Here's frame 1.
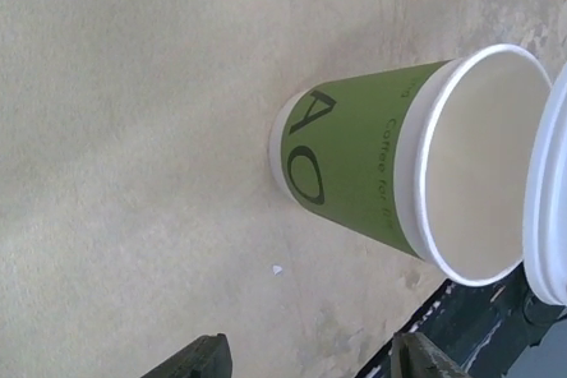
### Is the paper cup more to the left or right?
right

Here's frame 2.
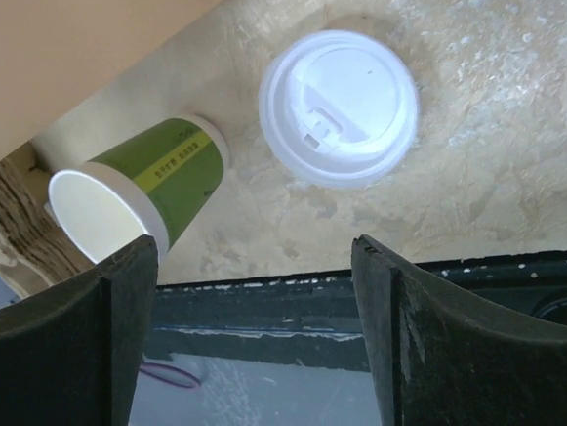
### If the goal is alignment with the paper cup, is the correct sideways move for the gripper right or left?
left

